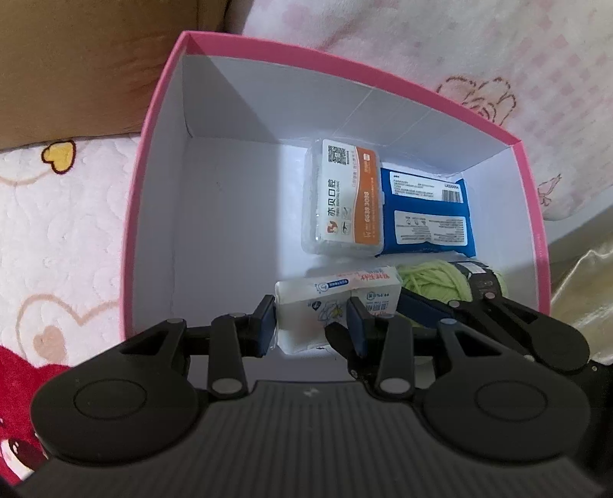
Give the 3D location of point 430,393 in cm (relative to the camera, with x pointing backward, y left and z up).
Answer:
(-5.5, -2.8, -3.7)

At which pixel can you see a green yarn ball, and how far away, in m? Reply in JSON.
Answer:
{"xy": [433, 280], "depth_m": 0.188}

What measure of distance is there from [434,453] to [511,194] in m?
0.258

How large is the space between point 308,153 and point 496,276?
192mm

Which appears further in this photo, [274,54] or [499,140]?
[499,140]

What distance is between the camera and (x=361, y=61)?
0.530ft

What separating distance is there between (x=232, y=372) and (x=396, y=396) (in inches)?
1.62

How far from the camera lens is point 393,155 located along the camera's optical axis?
246mm

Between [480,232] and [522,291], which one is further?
[480,232]

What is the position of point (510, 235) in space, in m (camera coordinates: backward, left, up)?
(-0.218, -0.189, 0.000)

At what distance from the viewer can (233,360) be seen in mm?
71

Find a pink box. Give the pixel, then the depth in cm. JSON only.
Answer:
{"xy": [345, 61], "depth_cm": 14.1}

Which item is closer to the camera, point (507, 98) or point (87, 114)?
point (87, 114)

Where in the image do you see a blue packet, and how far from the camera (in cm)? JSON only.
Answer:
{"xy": [425, 215], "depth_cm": 25.2}

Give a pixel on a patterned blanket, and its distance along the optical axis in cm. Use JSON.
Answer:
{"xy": [460, 46], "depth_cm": 14.1}

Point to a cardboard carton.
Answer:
(77, 69)

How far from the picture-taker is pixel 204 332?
0.091 m

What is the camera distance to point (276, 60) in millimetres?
138

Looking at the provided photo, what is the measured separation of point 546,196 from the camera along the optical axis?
299mm

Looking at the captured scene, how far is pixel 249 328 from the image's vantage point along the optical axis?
3.96 inches

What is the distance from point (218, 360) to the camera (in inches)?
2.77

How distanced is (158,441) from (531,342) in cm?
16.5

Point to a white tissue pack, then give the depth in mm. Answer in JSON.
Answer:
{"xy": [307, 303], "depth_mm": 141}
